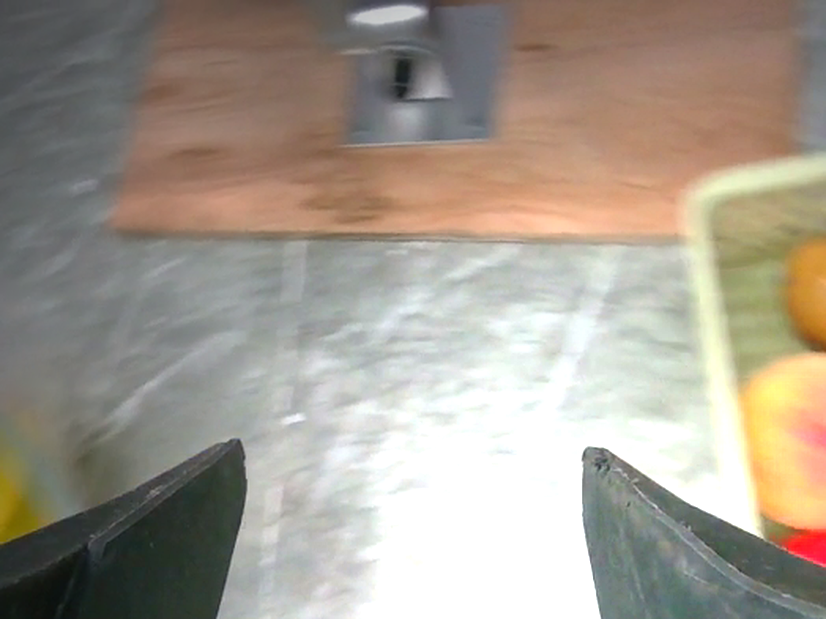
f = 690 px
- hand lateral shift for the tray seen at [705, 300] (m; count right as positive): 0.123
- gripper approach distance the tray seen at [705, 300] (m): 0.135
